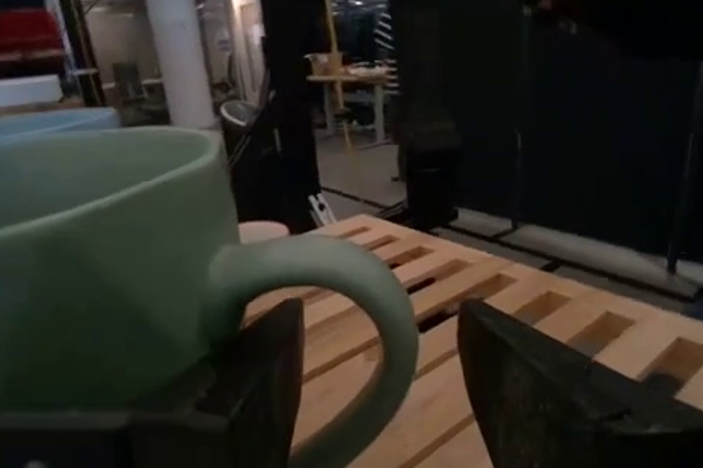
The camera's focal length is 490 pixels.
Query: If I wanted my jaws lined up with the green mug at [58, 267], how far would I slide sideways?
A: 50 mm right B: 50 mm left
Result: B
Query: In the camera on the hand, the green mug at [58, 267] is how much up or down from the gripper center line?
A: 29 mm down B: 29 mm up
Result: B
